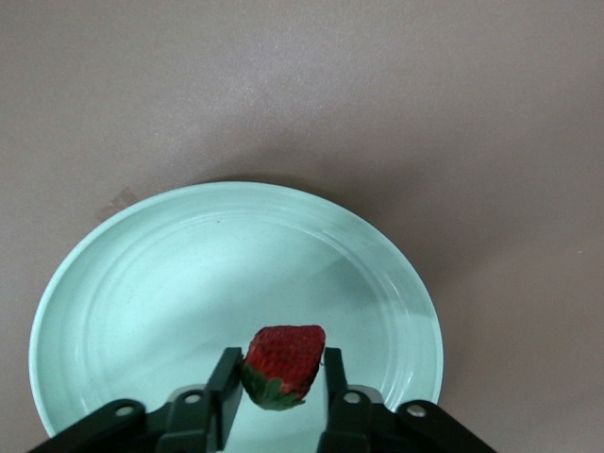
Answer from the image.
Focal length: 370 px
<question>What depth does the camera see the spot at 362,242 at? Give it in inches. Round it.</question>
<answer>7 in</answer>
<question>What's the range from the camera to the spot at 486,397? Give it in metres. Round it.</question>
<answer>0.22 m</answer>
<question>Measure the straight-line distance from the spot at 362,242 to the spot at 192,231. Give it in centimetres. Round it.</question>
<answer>8 cm</answer>
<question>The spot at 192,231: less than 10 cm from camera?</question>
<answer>no</answer>
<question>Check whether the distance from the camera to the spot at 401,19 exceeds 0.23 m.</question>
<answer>no</answer>
